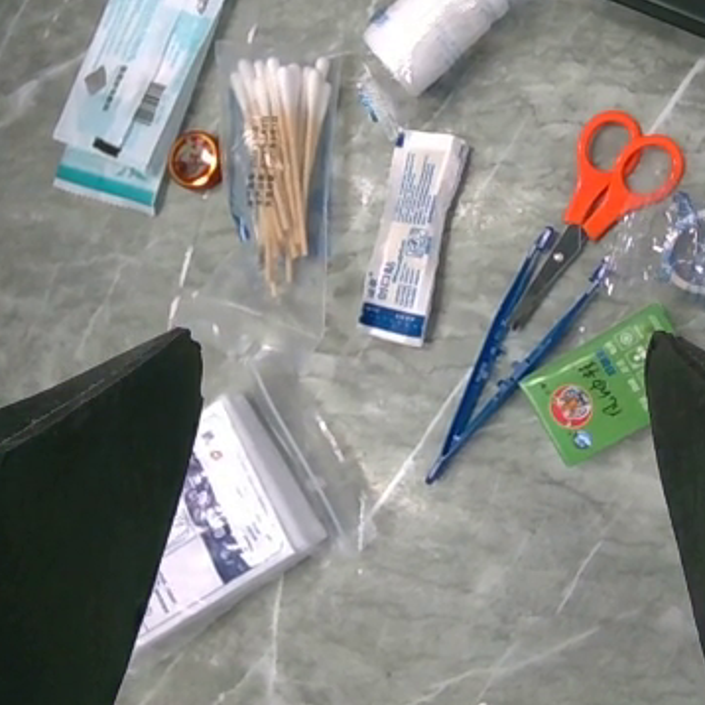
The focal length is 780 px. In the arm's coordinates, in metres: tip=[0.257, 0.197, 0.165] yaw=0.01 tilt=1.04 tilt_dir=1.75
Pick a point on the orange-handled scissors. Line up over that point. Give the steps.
Orange-handled scissors: at (603, 197)
Spot straight below the gripper: (551, 355)
Error right in the picture ~ 0.021 m
Error up in the picture ~ 0.059 m
Picture right, in the arm's axes = (cos(yaw), sin(yaw)) = (cos(0.01), sin(0.01)) = (1.000, 0.010)
Picture up, in the arm's axes = (-sin(yaw), cos(yaw)) = (-0.010, 1.000)
Move = error right * picture right + error up * picture up = 0.021 * (1.000, 0.010) + 0.059 * (-0.010, 1.000) = (0.020, 0.059) m
Goal = tip + move = (0.257, 0.197) + (0.020, 0.059) = (0.277, 0.256) m
Distance to move = sqrt(0.020**2 + 0.059**2) = 0.062 m
Lined up to begin with (within 0.02 m)? 0.062 >= 0.02, so no
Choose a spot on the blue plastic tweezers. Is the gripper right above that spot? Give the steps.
Blue plastic tweezers: at (467, 418)
Spot straight below the gripper: (551, 355)
Error right in the picture ~ -0.033 m
Error up in the picture ~ -0.024 m
Picture right, in the arm's axes = (cos(yaw), sin(yaw)) = (cos(0.01), sin(0.01)) = (1.000, 0.010)
Picture up, in the arm's axes = (-sin(yaw), cos(yaw)) = (-0.010, 1.000)
Move = error right * picture right + error up * picture up = -0.033 * (1.000, 0.010) + (-0.024) * (-0.010, 1.000) = (-0.033, -0.024) m
Goal = tip + move = (0.257, 0.197) + (-0.033, -0.024) = (0.224, 0.173) m
Distance to move = sqrt((-0.033)**2 + (-0.024)**2) = 0.041 m
Lined up (within 0.02 m)? 0.041 >= 0.02, so no
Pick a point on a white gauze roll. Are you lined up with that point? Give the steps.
White gauze roll: at (455, 0)
Spot straight below the gripper: (551, 355)
Error right in the picture ~ -0.029 m
Error up in the picture ~ 0.131 m
Picture right, in the arm's axes = (cos(yaw), sin(yaw)) = (cos(0.01), sin(0.01)) = (1.000, 0.010)
Picture up, in the arm's axes = (-sin(yaw), cos(yaw)) = (-0.010, 1.000)
Move = error right * picture right + error up * picture up = -0.029 * (1.000, 0.010) + 0.131 * (-0.010, 1.000) = (-0.030, 0.131) m
Goal = tip + move = (0.257, 0.197) + (-0.030, 0.131) = (0.227, 0.328) m
Distance to move = sqrt((-0.030)**2 + 0.131**2) = 0.134 m
Lined up (within 0.02 m)? 0.134 >= 0.02, so no
